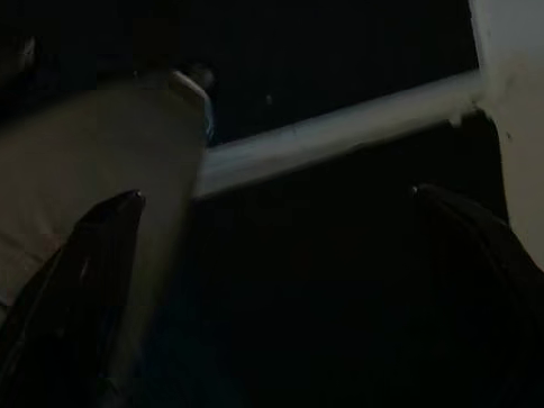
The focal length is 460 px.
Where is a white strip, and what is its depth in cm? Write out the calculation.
Location: (236, 163)
Opposite edges: (332, 113), (343, 152)
Size in the image = sqrt((343 - 332)^2 + (152 - 113)^2) = 41 px
Real size ≈ 5.6 cm
Depth = focal length * real size / size in the image = 460 * 5.6 / 41 = 62.8 cm
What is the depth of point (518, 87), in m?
0.654
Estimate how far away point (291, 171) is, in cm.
64.1
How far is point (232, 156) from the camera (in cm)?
62.4
